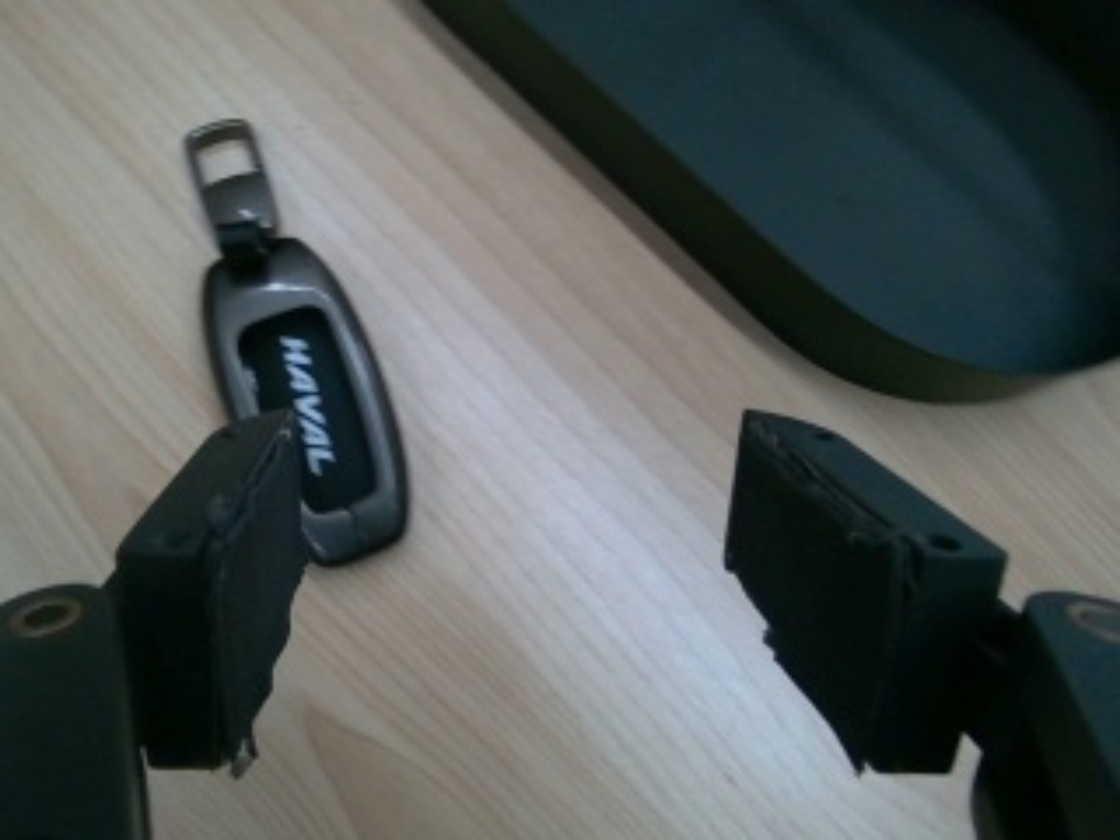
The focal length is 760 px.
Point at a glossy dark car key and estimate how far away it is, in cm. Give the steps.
Location: (288, 344)
Edge pixels: (215, 368), (352, 313)
Apparent size = √((352 − 215)² + (368 − 313)²) = 148 px
Real size ≈ 3.8 cm
Depth = focal length × real size / apparent size = 760 × 3.8 / 148 = 19.5 cm
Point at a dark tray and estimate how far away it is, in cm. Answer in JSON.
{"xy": [908, 159], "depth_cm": 24.3}
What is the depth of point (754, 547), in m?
0.09
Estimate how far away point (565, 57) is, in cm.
21.5
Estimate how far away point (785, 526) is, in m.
0.09
